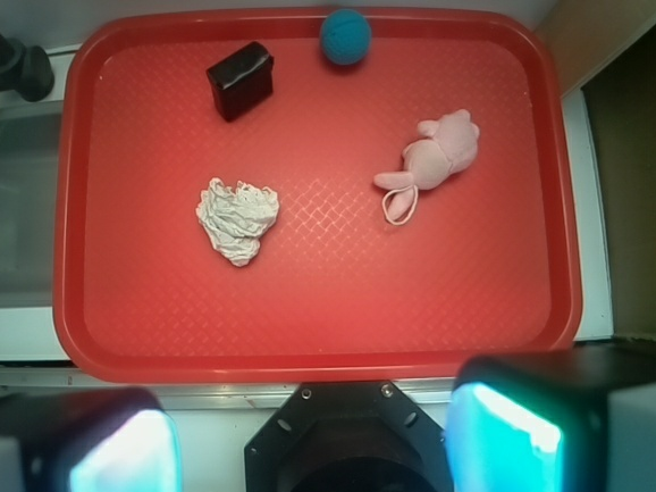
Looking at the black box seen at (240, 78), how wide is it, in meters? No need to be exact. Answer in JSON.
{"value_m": 0.05}
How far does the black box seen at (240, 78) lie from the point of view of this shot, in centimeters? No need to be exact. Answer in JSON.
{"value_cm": 27}
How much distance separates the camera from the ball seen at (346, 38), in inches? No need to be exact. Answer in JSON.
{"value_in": 11}
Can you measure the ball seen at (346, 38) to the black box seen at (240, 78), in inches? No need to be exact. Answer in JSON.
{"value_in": 4}
